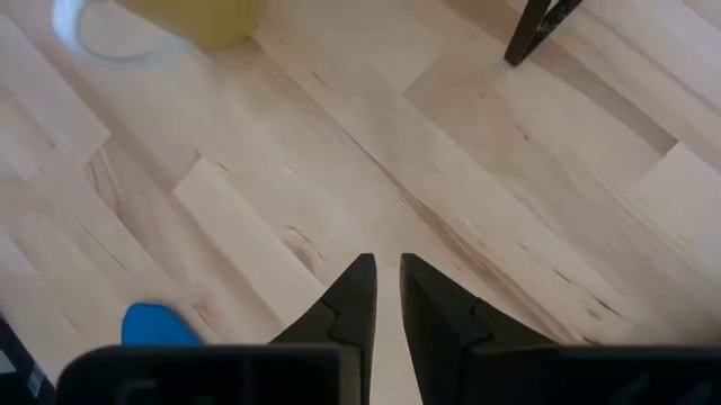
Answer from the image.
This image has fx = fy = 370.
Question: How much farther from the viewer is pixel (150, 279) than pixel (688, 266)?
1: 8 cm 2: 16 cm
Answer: 1

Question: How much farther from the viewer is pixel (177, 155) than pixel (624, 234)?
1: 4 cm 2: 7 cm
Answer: 2

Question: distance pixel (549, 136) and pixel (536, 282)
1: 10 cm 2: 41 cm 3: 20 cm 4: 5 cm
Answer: 1

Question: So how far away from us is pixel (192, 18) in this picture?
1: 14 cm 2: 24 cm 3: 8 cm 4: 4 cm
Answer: 2

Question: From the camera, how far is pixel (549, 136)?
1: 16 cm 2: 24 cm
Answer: 2

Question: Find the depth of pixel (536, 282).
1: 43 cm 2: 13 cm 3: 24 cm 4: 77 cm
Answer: 3

